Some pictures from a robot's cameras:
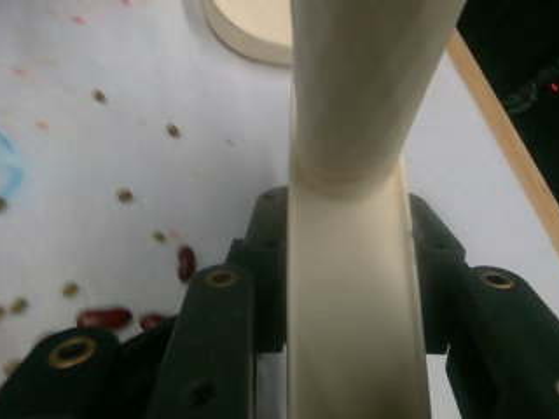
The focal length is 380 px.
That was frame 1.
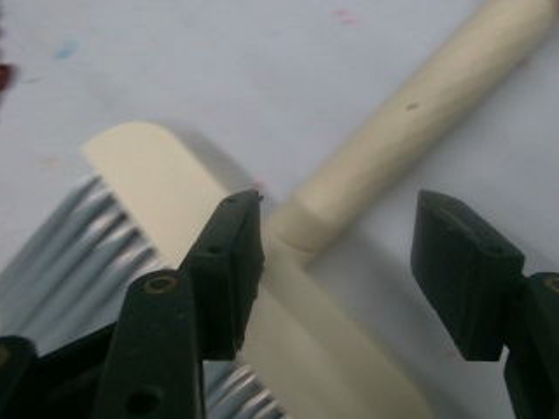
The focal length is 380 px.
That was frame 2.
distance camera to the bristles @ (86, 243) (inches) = 6.2
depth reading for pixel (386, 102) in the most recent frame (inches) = 5.4
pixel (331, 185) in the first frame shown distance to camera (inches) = 3.5
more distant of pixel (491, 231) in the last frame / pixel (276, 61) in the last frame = pixel (276, 61) in the last frame
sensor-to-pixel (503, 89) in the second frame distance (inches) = 5.3
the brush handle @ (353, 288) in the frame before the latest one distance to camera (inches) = 3.0
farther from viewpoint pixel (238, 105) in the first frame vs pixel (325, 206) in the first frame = pixel (238, 105) in the first frame
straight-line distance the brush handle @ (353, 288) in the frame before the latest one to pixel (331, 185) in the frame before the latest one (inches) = 1.0
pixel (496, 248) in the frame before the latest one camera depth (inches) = 10.7
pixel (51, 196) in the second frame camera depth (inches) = 6.6
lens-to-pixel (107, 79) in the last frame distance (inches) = 7.0
